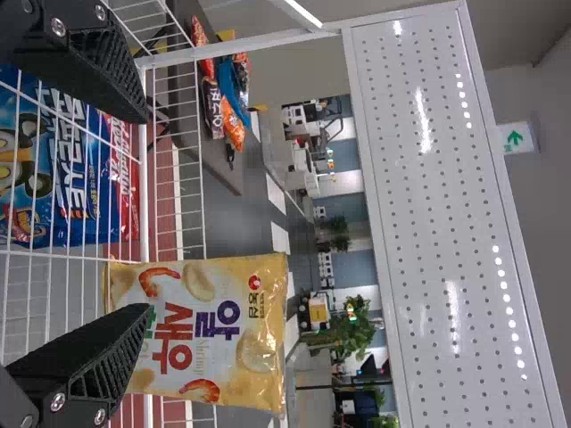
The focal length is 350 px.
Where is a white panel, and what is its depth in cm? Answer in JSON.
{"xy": [437, 232], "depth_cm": 47.2}
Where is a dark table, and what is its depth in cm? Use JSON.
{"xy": [224, 174], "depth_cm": 158.3}
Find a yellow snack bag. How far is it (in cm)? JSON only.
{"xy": [205, 334], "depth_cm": 40.7}
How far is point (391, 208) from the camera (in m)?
0.48
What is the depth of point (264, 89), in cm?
234.3
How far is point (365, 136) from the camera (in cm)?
50.5
